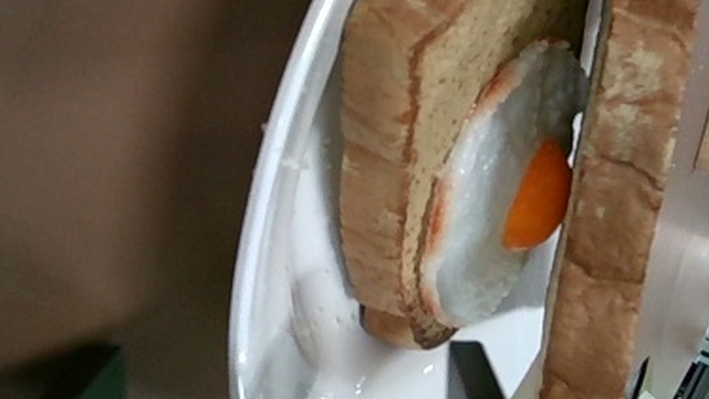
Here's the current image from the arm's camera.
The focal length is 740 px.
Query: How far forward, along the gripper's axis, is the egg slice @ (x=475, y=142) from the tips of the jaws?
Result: 10 millimeters
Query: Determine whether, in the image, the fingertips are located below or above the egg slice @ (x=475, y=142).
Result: Below
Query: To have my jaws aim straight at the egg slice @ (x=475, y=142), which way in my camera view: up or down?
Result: Up
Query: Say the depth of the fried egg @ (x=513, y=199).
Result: 191 millimeters
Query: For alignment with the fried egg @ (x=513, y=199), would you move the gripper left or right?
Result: Right
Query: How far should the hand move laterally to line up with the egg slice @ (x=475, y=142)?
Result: 44 millimeters right
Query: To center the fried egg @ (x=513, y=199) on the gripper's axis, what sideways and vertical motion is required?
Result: 58 millimeters right and 32 millimeters up
